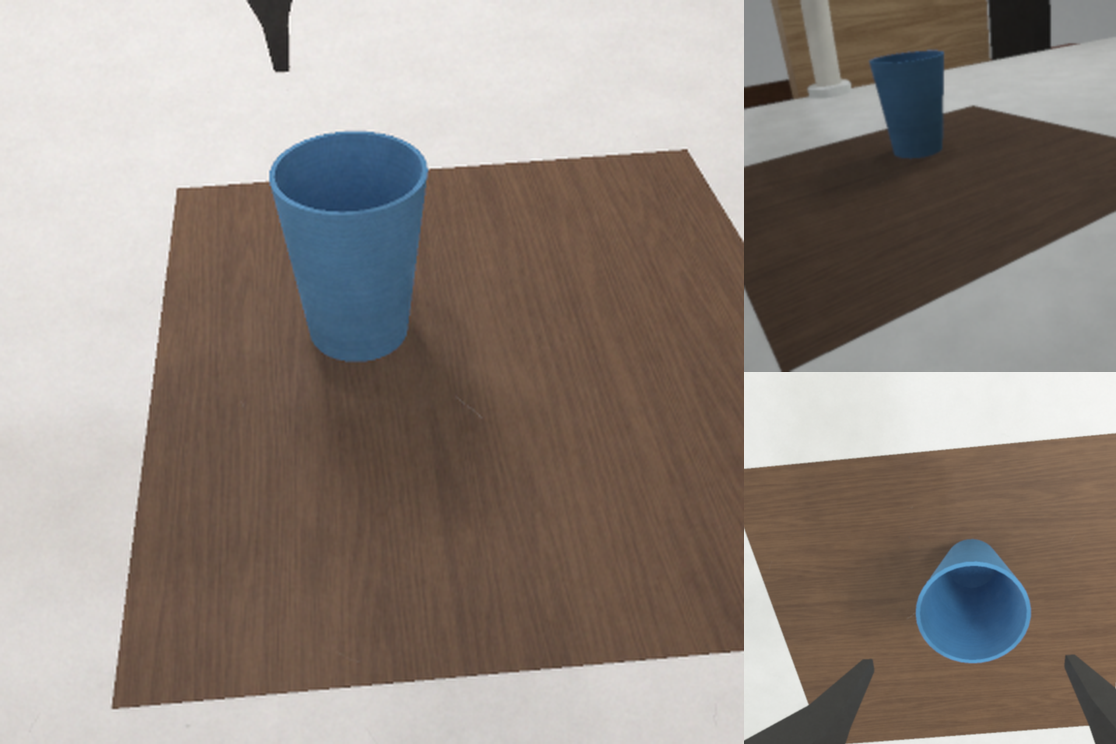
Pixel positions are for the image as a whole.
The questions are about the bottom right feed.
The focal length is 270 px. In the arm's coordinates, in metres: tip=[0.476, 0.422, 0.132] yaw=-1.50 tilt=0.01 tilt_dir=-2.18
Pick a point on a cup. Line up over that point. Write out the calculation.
Cup: pixel (973, 605)
Going straight down, the gripper lands at: (968, 544)
Offset right in the image ≈ 0.003 m
Offset up in the image ≈ -0.055 m
Image right, in the arm's axes = (cos(yaw), sin(yaw)) = (cos(-1.50), sin(-1.50)) = (0.071, -0.997)
Image up, in the arm's axes = (-sin(yaw), cos(yaw)) = (0.997, 0.071)
Move = offset right × image right + offset up × image up = 0.003 × (0.071, -0.997) + (-0.055) × (0.997, 0.071) = (-0.055, -0.007) m
Target = tip + move = (0.476, 0.422) + (-0.055, -0.007) = (0.421, 0.415) m
Length of the move = √((-0.055)² + (-0.007)²) = 0.055 m
Lined up before the move (within 0.02 m)? 0.055 ≥ 0.02, so no
